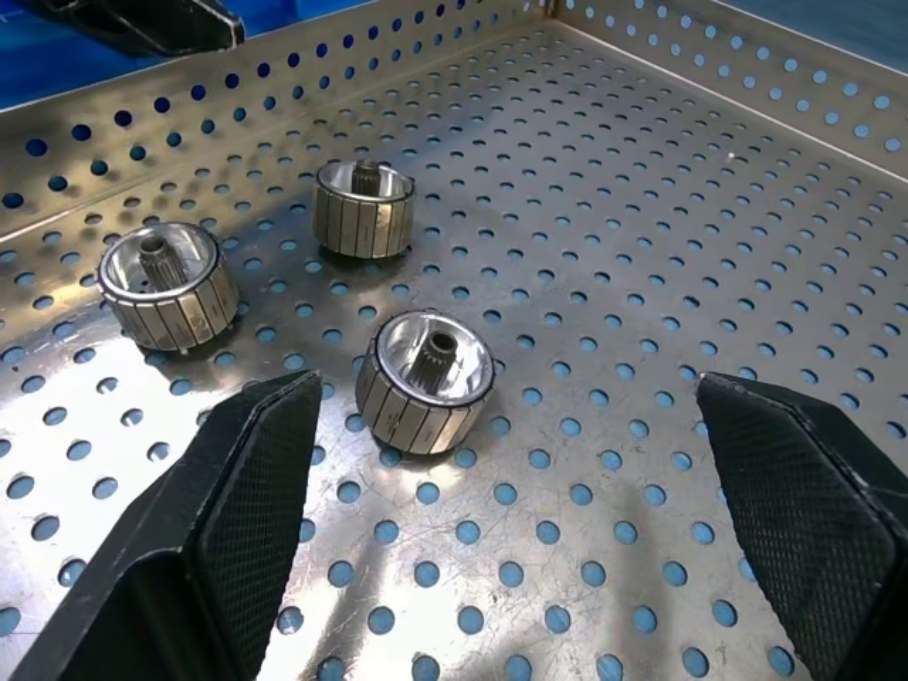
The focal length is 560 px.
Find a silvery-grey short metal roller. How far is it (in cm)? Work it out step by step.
Position in the image: (427, 375)
Opposite edges: (394, 446), (453, 317)
Span in the image = sqrt((453 - 394)^2 + (446 - 317)^2) = 142 px
Real span ≈ 3.9 cm
Distance from the camera = focal length * real span / span in the image = 560 * 3.9 / 142 = 15.4 cm
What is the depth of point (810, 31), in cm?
35.6
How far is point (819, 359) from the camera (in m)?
0.195
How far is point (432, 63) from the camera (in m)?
0.301
